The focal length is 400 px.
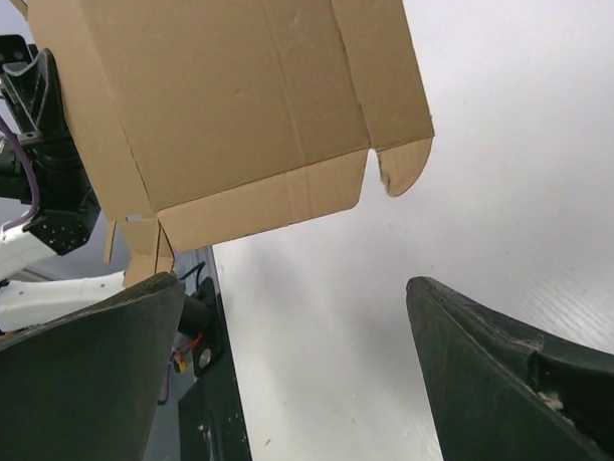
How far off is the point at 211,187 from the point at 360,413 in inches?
11.04

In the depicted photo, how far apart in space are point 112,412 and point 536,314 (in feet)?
1.03

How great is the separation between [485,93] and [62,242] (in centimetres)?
55.2

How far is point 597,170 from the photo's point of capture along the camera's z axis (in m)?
0.33

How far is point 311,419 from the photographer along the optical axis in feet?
1.38

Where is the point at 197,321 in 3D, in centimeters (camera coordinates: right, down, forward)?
(-18.4, 15.3, 65.7)

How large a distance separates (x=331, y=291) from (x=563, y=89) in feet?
1.08

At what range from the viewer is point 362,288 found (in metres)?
0.46

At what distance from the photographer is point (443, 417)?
112mm

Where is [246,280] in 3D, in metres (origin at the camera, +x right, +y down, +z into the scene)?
(-0.102, 0.085, 0.665)

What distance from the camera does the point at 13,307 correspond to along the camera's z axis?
56.2cm

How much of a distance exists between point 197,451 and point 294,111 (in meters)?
0.51

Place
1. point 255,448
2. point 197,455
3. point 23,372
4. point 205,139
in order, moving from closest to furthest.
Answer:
point 23,372 < point 205,139 < point 255,448 < point 197,455

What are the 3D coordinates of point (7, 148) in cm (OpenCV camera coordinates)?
(-32.7, -9.0, 42.0)

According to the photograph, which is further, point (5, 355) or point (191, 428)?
point (191, 428)

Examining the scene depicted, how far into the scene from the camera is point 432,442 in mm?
318

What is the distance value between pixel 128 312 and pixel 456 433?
9.1 centimetres

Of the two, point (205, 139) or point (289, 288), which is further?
point (289, 288)

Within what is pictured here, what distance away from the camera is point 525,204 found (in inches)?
14.35

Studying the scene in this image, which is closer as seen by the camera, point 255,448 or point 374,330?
point 374,330

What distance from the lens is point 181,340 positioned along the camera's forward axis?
2.333 feet

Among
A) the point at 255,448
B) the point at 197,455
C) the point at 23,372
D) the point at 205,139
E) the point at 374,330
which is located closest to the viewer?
the point at 23,372

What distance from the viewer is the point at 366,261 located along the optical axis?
477mm
